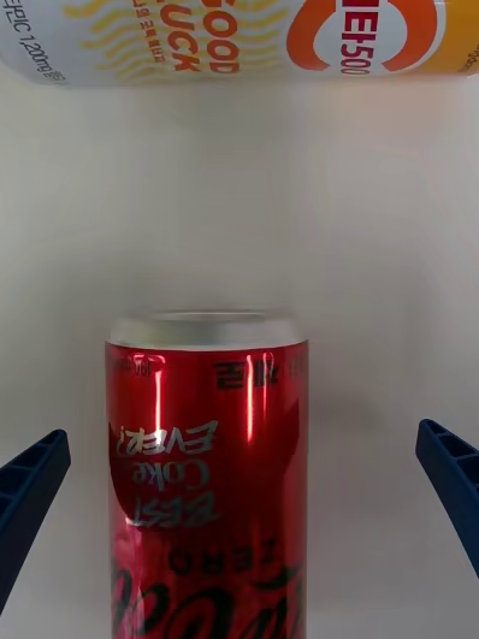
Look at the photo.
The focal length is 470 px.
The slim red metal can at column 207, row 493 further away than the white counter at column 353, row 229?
Nope.

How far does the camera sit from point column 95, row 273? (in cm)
15.2 centimeters.

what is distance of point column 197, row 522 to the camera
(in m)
0.103 meters.

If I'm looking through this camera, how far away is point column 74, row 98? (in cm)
14.8 centimeters.

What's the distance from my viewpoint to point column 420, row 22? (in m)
0.104 meters.

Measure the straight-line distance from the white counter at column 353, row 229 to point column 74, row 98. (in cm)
9.9 centimeters.

